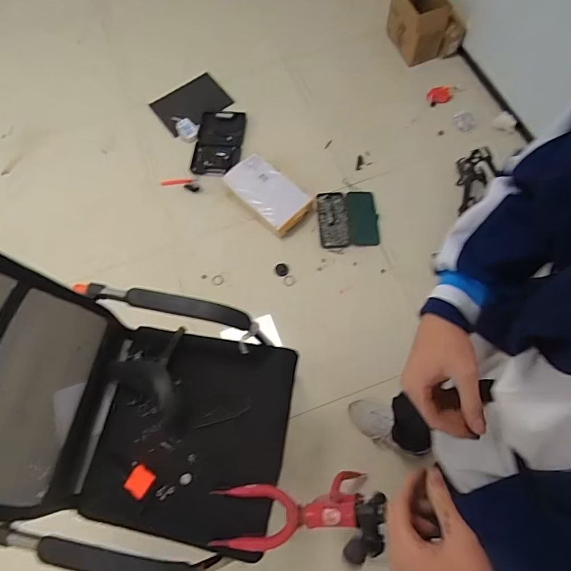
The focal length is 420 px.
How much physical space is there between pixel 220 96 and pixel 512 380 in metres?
1.878

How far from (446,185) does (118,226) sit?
4.482ft

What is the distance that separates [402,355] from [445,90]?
124.3 cm

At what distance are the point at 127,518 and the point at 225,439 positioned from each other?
0.268 meters

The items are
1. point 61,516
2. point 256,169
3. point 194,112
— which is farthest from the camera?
point 194,112

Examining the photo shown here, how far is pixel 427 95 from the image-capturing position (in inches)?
75.70

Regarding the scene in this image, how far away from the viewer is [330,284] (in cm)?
161.7

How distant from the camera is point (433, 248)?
161.6 cm

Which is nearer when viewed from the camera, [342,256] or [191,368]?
[191,368]

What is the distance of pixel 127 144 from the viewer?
1922 mm

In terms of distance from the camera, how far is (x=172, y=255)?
1667 mm

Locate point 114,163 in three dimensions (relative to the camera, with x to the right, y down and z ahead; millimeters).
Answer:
(-782, -557, 1919)

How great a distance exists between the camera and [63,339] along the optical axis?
1604 mm

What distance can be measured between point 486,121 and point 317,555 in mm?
1788

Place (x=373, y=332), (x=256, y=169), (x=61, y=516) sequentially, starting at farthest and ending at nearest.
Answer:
(x=256, y=169) → (x=373, y=332) → (x=61, y=516)

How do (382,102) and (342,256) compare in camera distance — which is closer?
(342,256)

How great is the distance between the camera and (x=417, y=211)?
1696 millimetres

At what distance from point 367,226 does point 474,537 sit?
4.612 feet

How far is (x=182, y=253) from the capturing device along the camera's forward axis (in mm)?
1669

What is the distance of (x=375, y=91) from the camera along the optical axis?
1941mm

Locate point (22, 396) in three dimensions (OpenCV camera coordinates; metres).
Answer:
(-0.973, 0.411, 1.556)

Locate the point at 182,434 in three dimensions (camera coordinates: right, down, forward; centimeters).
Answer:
(-24.3, 35.3, 99.3)
